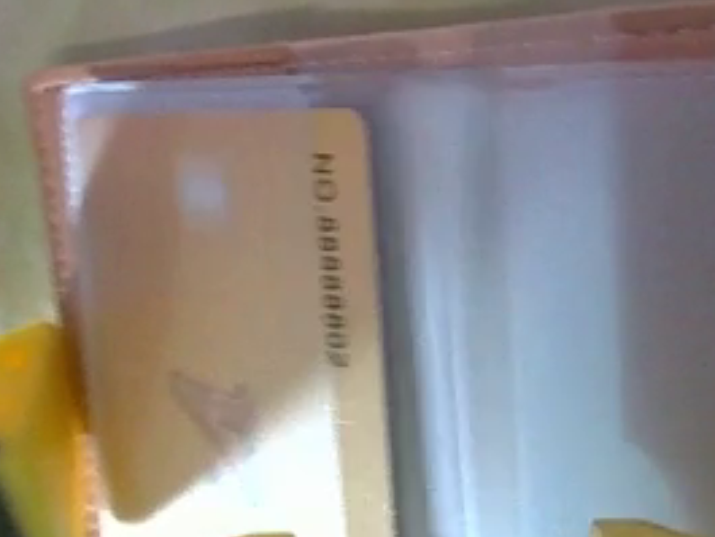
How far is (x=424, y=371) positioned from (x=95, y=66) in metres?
0.071

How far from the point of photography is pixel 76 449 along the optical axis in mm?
163

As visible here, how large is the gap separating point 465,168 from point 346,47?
0.024 m

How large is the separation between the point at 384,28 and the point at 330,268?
2.9cm

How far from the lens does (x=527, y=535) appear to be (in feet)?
0.386

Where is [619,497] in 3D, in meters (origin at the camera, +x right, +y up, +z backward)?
(0.027, -0.023, -0.109)

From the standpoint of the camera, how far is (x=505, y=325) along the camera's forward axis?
0.374ft

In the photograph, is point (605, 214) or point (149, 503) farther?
point (149, 503)

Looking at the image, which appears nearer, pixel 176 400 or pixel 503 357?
pixel 503 357

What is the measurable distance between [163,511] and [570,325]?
0.075 m

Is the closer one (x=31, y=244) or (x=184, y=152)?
(x=184, y=152)

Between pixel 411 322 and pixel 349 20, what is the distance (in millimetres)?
37

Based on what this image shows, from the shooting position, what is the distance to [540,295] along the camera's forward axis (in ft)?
0.362

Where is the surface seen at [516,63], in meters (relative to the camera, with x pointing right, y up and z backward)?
(0.017, 0.021, -0.108)

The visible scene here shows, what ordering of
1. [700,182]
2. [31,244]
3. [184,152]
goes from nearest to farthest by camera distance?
[700,182] < [184,152] < [31,244]

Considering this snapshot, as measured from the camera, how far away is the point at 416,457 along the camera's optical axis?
0.415ft

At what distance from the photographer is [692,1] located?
98 millimetres

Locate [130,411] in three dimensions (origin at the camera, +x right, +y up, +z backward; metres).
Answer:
(-0.033, -0.021, -0.158)

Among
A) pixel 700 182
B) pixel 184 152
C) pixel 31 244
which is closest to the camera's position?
pixel 700 182

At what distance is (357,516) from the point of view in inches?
5.20

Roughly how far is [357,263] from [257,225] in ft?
0.054

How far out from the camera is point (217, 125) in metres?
0.135

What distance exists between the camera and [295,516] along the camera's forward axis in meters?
0.139
